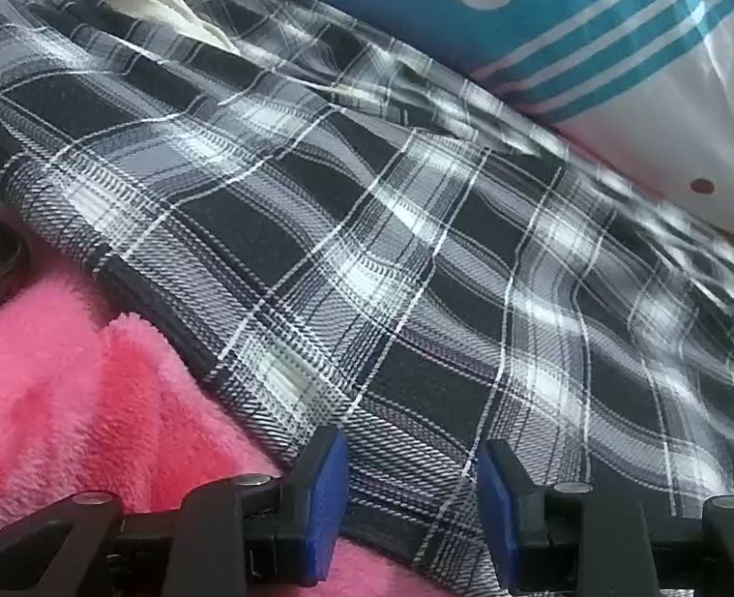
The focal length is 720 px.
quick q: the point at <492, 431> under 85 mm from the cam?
No.
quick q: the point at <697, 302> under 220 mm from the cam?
No.
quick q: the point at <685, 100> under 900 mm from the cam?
Yes.
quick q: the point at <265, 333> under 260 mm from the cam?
Yes.
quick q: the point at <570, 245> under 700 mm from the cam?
Yes.
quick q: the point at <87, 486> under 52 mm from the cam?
No.
